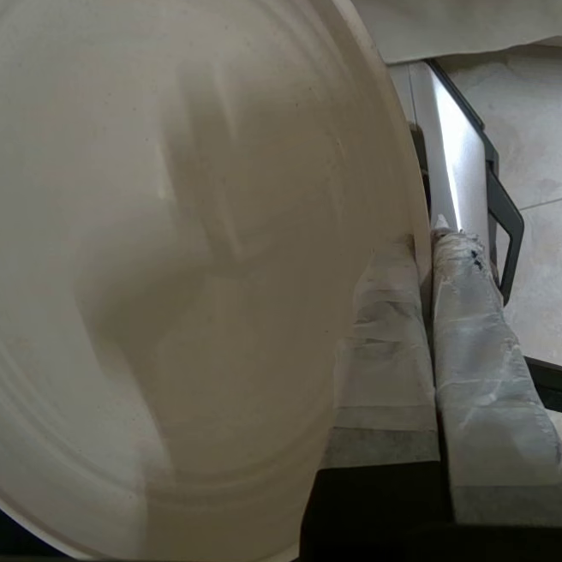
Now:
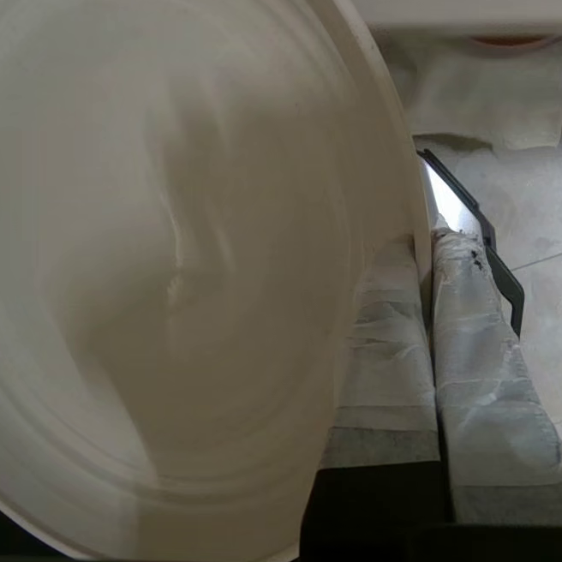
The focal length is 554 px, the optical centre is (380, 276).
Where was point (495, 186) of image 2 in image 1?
[503, 119]
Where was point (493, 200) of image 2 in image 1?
[500, 134]
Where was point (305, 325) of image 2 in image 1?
out of view
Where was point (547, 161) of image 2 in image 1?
out of view
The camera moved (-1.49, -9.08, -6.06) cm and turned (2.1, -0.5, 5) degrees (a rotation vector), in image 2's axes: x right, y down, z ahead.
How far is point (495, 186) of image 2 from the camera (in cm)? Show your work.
Same point in image 1: (503, 119)
Lens distortion: small
Without the rotation = (503, 119) rotated by (-2.1, 0.5, -5) degrees = (494, 130)
Shift in y = 130 - 186 = -56 px
Pixels from centre = 130 - 276 = -146 px
Depth = (focal length * move down - pixels from centre * move ahead) / shift = (554 * (-9.08) - (-146) * (-6.06)) / (-56) = (-5030.32 - 884.76) / (-56) = -5915.08 / (-56) = 105.6 cm
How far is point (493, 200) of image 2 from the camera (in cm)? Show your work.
Same point in image 1: (500, 134)
Lens distortion: small
Without the rotation = (500, 134) rotated by (-2.1, 0.5, -5) degrees = (492, 145)
Shift in y = 145 - 200 = -55 px
Pixels from centre = 145 - 276 = -131 px
Depth = (focal length * move down - pixels from centre * move ahead) / shift = (554 * (-9.08) - (-131) * (-6.06)) / (-55) = (-5030.32 - 793.86) / (-55) = -5824.18 / (-55) = 105.9 cm
